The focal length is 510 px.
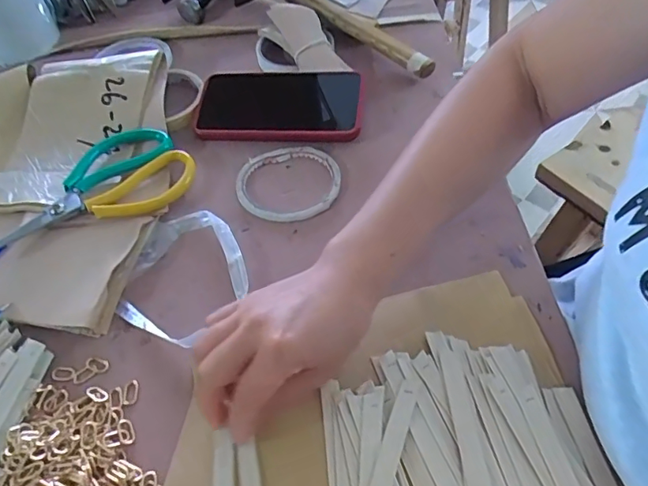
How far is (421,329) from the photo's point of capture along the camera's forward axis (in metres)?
0.373

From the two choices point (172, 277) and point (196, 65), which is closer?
point (172, 277)

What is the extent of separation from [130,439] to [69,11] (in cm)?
55.1

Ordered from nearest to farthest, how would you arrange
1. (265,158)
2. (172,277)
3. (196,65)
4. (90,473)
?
(90,473) < (172,277) < (265,158) < (196,65)

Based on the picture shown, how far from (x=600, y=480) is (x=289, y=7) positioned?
514mm

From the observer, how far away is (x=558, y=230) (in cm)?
80.9

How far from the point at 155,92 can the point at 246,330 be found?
32.3 cm

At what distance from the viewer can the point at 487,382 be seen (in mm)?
338

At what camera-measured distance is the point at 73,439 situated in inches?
13.17

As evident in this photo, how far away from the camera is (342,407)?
1.095 feet

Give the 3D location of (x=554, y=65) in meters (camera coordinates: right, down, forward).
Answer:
(0.154, -0.119, 0.344)

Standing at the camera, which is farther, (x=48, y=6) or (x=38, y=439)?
(x=48, y=6)

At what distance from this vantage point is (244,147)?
0.496 m

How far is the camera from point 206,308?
1.288ft

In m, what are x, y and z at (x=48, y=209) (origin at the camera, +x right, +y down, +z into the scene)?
(-0.235, -0.029, 0.431)

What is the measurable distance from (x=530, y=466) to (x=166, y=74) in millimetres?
480

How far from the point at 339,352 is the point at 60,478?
0.618ft

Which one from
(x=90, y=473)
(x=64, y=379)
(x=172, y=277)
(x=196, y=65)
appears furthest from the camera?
(x=196, y=65)

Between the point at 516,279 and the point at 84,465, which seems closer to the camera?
the point at 84,465

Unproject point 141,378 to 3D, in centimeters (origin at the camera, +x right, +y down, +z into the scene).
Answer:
(-13.2, 9.8, 36.7)

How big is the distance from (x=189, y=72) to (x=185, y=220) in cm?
20.4

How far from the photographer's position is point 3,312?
1.282ft

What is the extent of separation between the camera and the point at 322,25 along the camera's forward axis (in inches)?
22.25
